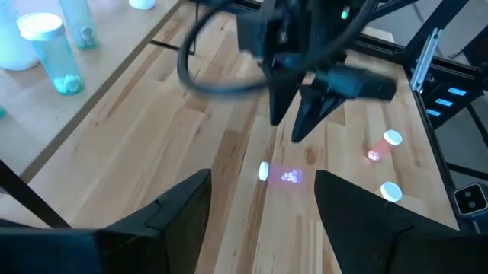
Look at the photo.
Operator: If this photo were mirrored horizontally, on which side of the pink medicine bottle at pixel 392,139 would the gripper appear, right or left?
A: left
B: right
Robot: B
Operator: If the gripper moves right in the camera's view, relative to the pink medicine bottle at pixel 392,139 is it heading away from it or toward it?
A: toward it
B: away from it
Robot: A
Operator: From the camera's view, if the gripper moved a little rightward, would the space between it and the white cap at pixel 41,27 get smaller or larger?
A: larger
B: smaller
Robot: A
